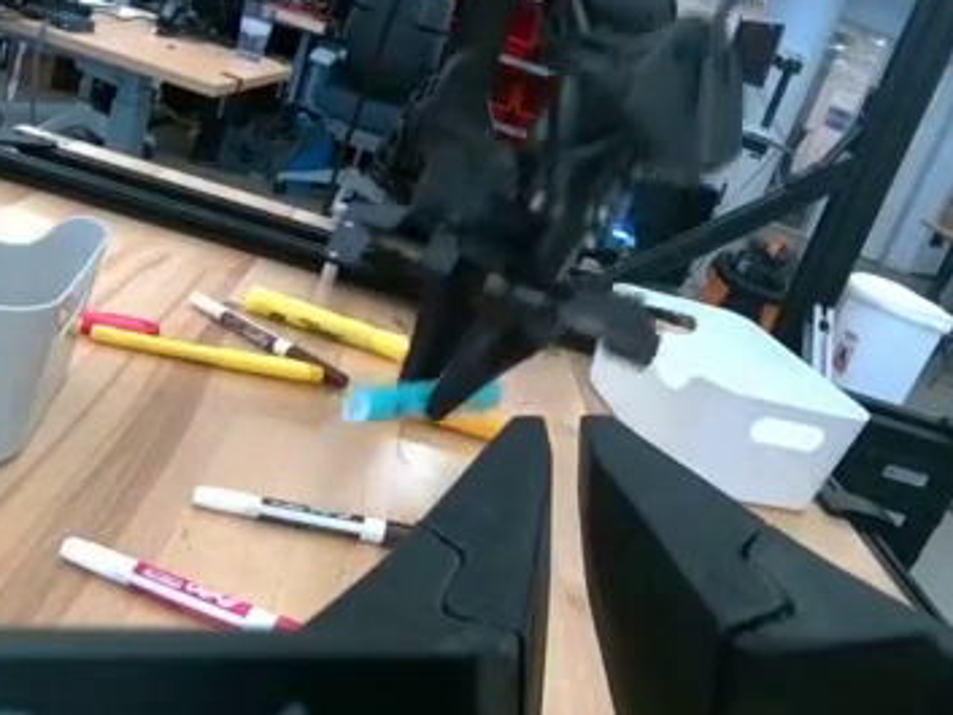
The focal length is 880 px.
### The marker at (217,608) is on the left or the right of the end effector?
Left

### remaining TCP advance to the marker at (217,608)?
18.4 cm

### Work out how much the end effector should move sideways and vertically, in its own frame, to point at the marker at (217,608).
Left: 11.8 cm and down: 17.1 cm

